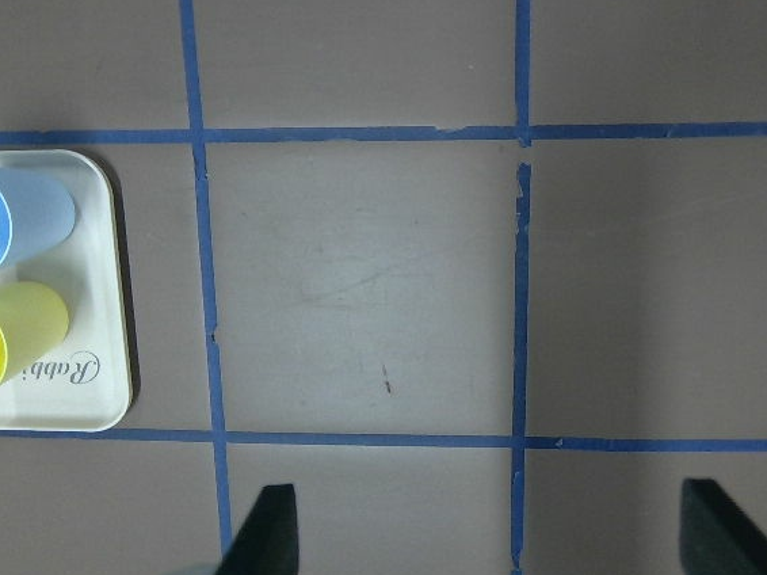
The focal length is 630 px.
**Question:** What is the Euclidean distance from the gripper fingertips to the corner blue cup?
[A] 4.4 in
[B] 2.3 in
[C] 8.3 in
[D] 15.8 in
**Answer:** [D] 15.8 in

